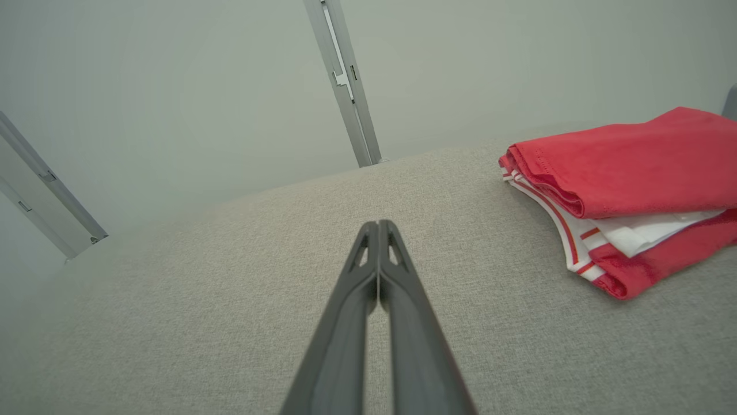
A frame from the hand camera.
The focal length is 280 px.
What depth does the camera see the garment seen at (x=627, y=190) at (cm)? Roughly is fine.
around 20 centimeters

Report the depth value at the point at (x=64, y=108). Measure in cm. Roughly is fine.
around 75 centimeters

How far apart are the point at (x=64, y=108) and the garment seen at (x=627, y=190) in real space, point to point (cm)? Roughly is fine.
around 120 centimeters

